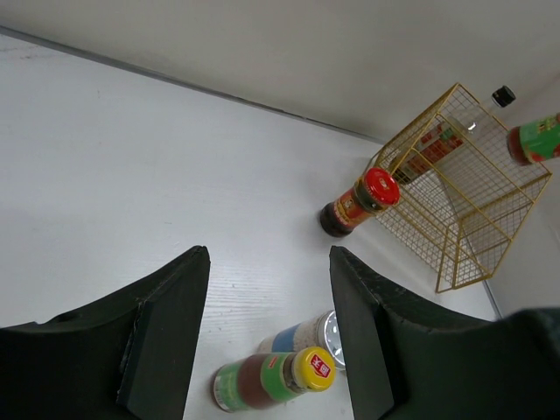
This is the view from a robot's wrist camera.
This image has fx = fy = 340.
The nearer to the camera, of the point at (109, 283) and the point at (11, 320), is the point at (11, 320).
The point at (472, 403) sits 0.044 m from the camera.
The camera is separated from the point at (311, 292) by 0.525 m.
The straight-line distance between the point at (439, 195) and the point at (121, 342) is 0.908 m.
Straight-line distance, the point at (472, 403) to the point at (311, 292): 0.490 m.
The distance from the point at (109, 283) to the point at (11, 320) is 0.093 m.
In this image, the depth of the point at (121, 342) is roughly 0.069 m.
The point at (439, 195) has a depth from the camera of 0.864 m.
